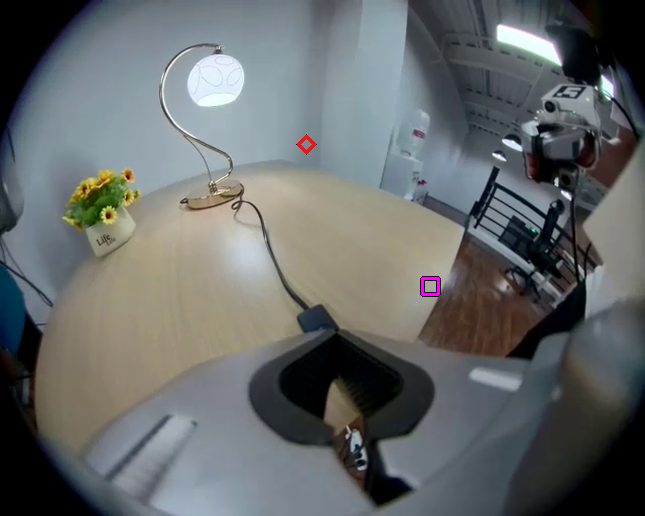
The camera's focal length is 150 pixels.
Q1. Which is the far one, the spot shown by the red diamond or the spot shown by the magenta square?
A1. the spot shown by the red diamond

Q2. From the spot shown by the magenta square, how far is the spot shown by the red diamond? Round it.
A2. approx. 1.00 m

